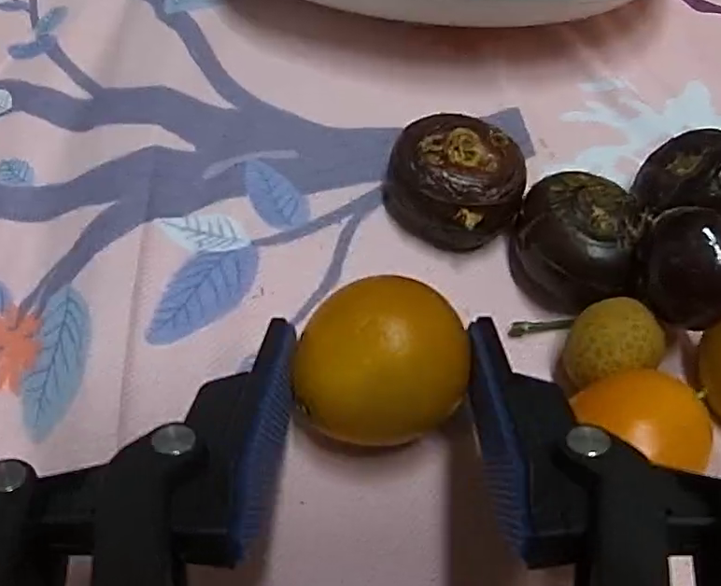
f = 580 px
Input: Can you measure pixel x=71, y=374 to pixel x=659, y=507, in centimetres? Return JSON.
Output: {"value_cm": 13.3}
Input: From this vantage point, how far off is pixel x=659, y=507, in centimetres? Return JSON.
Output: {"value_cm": 6.7}
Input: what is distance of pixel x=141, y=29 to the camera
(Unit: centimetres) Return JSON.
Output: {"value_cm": 20.9}
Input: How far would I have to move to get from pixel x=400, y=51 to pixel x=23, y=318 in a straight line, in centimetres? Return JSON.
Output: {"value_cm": 16.1}
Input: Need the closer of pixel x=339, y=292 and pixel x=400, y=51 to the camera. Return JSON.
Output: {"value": "pixel x=339, y=292"}
